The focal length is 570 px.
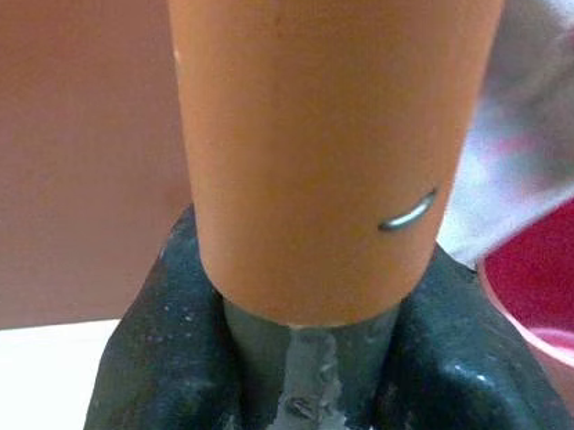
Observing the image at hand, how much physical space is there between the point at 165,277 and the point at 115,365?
0.041ft

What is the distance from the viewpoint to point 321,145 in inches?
2.23

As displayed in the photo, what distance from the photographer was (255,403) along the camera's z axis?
7.1cm

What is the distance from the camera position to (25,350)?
37.31 inches

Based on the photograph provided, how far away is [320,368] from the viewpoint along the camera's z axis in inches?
2.56

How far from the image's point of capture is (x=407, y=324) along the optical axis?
6.8cm

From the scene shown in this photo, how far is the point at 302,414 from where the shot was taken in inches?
2.80

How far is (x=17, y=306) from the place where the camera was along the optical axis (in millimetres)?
916

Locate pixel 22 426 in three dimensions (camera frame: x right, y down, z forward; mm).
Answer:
(-410, 329, 856)

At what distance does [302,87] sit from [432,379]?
0.114 ft

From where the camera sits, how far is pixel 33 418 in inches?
34.02

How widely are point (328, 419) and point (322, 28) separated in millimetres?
48

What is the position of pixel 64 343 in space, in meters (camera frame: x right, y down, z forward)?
(-0.383, 0.222, 0.952)

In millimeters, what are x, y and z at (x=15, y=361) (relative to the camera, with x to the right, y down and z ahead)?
(-461, 250, 934)

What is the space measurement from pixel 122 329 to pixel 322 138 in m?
0.032

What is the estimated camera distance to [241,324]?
0.063 meters
